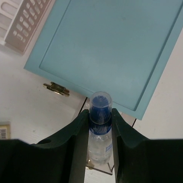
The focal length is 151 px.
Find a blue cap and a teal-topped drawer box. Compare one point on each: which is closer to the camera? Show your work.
Blue cap: pixel (100, 105), depth ≈ 12.8 cm
Teal-topped drawer box: pixel (109, 46), depth ≈ 19.2 cm
Comparison: 12.8 < 19.2
Answer: blue cap
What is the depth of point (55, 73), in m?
0.180
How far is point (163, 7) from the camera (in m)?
0.203
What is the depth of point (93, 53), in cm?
18.9
